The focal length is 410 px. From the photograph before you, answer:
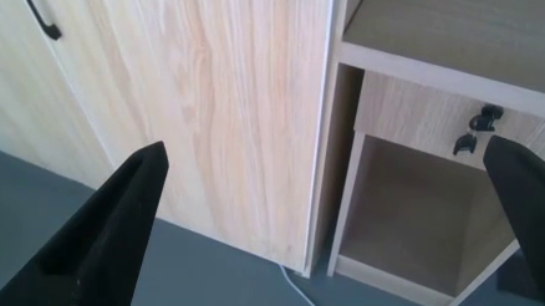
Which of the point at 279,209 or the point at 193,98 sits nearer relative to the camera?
the point at 193,98

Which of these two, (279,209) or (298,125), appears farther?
(279,209)

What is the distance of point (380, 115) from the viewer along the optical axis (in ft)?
1.621

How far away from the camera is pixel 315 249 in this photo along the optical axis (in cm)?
84.2

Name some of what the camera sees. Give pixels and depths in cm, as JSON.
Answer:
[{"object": "open cubby", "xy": [417, 219], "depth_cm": 90.5}]

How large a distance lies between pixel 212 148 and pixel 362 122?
25.4 cm

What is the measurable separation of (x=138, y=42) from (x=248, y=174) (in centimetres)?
26.4

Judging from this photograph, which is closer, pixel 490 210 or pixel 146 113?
pixel 146 113

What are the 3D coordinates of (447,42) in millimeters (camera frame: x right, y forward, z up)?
(184, 424, 114)

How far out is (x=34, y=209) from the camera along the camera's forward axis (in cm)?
116.1

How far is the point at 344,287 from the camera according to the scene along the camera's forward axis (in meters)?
0.933

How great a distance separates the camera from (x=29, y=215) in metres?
1.150

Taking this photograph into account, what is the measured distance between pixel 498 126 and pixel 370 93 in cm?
14.5

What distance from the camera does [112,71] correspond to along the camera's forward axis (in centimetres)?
60.8

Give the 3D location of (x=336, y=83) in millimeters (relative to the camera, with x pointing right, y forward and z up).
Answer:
(75, 470, 78)

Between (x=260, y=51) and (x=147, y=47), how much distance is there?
16.5 centimetres

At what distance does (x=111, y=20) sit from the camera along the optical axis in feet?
1.732

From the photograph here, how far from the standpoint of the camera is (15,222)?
1.138m
